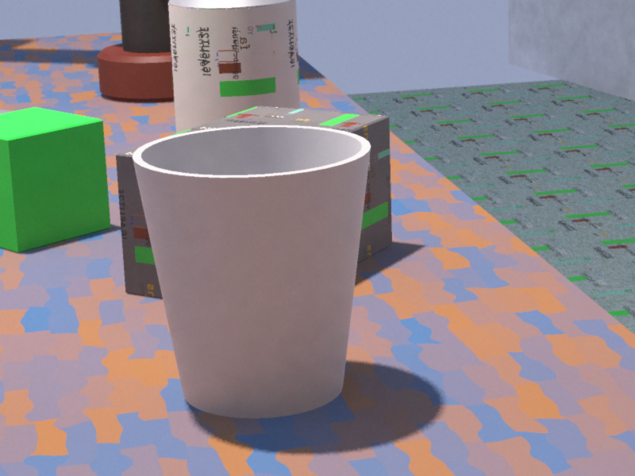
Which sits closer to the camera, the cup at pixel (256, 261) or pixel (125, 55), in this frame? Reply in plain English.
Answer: The cup at pixel (256, 261), I think.
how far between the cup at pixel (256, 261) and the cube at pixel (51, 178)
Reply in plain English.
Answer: About 28.3 cm apart.
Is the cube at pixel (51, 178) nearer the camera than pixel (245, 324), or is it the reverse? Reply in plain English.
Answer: That's pixel (245, 324).
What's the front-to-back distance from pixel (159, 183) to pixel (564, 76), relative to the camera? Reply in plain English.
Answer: Pixel (564, 76) sits 497.3 cm further back.
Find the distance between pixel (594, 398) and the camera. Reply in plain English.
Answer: Depth: 58.3 cm.
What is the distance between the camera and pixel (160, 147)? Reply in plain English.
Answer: Maybe 59.9 cm.
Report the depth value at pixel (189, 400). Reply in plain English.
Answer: Somewhere near 59.1 cm.
